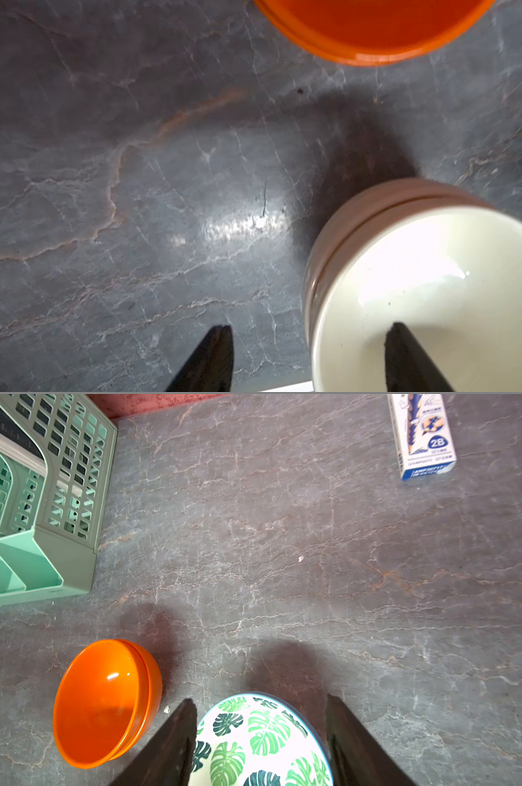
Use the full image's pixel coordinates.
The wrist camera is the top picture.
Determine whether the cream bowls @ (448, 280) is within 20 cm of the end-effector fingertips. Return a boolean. True
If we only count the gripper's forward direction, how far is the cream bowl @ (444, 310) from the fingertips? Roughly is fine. Something like 6 cm.
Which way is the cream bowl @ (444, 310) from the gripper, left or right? Right.
